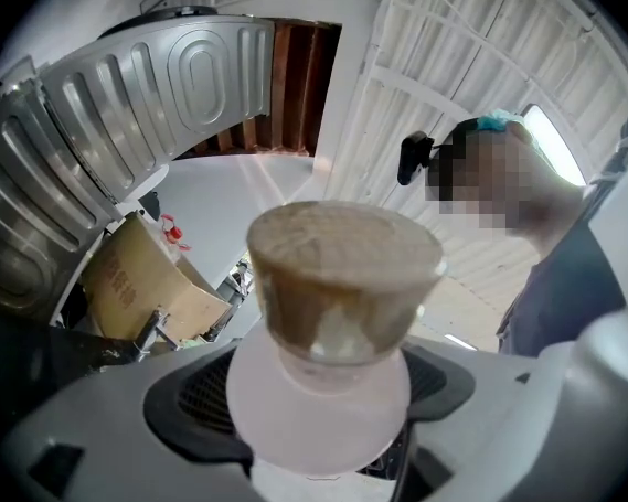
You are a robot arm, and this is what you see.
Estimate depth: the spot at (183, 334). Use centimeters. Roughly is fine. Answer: 62 centimeters
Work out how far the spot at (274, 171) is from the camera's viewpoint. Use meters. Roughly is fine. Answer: 1.69 meters
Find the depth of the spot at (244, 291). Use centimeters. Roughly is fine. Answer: 190 centimeters
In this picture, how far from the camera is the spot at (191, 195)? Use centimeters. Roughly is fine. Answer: 139 centimeters
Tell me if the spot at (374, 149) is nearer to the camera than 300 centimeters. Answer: yes
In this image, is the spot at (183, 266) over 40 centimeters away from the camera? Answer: yes
